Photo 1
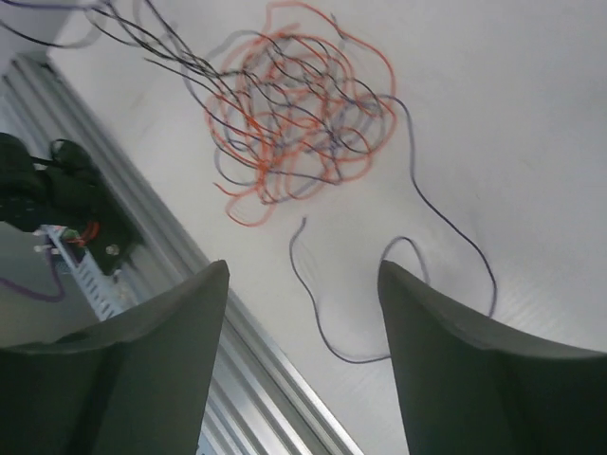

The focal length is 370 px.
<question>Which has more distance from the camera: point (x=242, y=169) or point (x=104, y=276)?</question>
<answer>Point (x=104, y=276)</answer>
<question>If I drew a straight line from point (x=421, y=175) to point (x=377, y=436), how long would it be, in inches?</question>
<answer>9.0 inches</answer>
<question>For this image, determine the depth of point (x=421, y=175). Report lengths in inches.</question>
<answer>12.6 inches</answer>
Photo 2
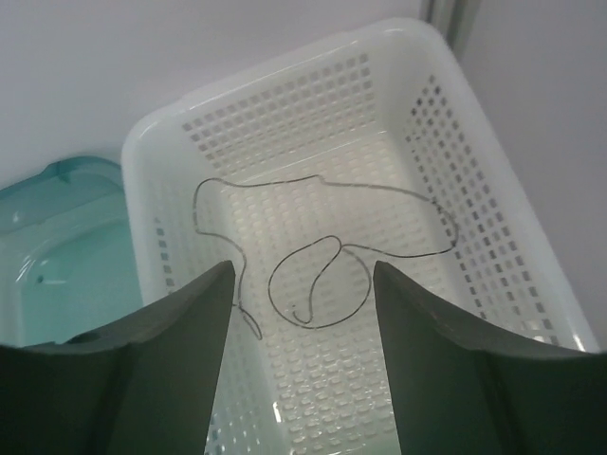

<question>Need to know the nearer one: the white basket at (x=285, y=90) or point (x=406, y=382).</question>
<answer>Point (x=406, y=382)</answer>
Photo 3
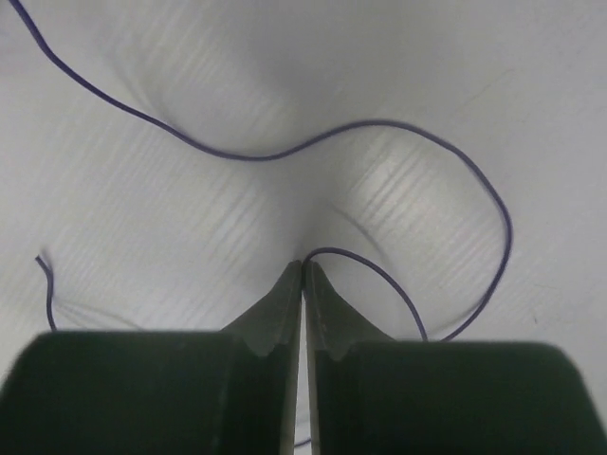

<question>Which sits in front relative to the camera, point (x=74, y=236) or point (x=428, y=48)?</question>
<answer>Point (x=428, y=48)</answer>
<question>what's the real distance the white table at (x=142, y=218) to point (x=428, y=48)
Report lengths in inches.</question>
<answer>4.7 inches</answer>
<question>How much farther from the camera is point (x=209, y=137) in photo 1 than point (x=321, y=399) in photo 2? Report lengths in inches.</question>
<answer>3.7 inches</answer>
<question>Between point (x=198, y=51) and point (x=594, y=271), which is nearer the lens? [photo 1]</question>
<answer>Point (x=594, y=271)</answer>
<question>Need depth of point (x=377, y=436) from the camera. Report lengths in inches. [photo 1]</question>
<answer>12.4 inches</answer>
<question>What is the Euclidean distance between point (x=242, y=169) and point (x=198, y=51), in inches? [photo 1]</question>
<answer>6.3 inches</answer>
